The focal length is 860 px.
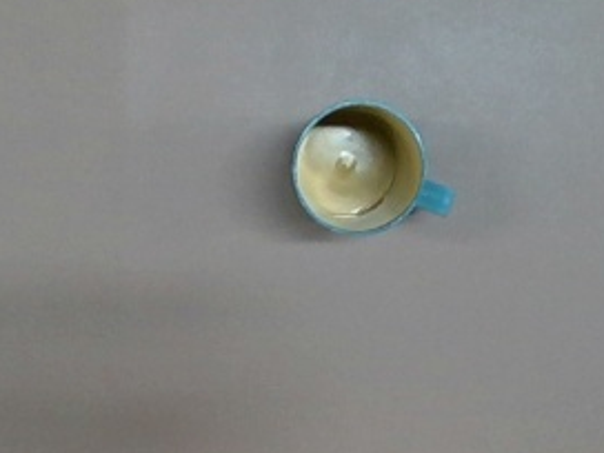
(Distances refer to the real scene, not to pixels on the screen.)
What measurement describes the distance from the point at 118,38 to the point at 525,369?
1.260 ft

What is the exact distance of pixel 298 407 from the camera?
64.7cm

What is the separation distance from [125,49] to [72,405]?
267 mm

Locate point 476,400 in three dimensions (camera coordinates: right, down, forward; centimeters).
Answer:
(13.2, 13.3, 65.0)

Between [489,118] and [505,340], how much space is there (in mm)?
163

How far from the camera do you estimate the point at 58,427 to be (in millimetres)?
642

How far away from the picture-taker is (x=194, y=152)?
0.629 meters

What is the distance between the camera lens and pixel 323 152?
63.0cm

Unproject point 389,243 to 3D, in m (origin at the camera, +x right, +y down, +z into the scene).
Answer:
(0.064, 0.013, 0.639)

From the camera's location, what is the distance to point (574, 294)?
2.119 feet

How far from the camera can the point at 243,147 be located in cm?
63.0

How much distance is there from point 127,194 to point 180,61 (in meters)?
0.102

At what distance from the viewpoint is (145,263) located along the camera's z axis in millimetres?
634

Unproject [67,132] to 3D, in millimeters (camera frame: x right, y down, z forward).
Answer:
(-170, -68, 625)

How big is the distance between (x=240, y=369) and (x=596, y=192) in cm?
29.0

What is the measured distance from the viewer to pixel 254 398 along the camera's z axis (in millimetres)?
645

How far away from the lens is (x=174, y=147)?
2.061ft

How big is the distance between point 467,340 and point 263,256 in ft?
0.542
